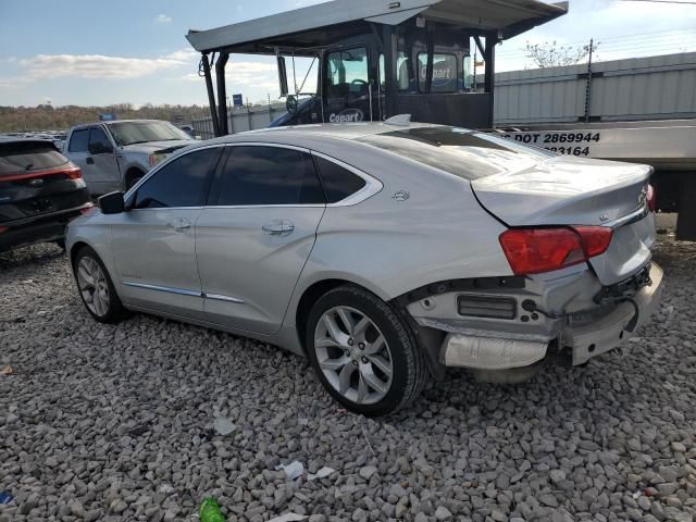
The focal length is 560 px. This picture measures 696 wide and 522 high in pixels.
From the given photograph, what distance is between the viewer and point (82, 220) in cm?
504

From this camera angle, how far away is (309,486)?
271cm

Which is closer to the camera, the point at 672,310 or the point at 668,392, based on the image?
the point at 668,392

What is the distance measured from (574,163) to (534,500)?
1985 mm

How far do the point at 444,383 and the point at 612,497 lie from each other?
123 cm

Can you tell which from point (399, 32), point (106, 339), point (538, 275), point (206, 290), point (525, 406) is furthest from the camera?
point (399, 32)

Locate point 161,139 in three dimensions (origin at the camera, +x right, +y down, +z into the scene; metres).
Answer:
(-3.66, -2.38, 10.97)

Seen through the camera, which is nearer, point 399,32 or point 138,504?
point 138,504

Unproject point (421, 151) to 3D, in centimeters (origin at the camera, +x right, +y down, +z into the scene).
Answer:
(42, -63, 320)

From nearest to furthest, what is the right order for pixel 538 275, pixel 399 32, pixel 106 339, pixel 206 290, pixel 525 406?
pixel 538 275 < pixel 525 406 < pixel 206 290 < pixel 106 339 < pixel 399 32

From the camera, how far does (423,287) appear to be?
2.75 metres

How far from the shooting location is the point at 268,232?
3379mm

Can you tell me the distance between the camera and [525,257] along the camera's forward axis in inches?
99.2

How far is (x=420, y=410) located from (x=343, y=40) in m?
4.85

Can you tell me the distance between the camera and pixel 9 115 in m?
65.9

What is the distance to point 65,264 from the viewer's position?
24.8 feet

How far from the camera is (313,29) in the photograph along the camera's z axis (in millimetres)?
6387

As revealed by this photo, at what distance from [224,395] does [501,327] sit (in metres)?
1.88

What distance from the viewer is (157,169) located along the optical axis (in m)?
4.32

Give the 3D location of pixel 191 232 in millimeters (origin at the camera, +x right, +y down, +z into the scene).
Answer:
(-1083, -200, 3881)

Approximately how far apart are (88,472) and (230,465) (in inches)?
29.1

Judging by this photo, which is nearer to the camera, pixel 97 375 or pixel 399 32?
pixel 97 375

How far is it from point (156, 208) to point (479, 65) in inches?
197
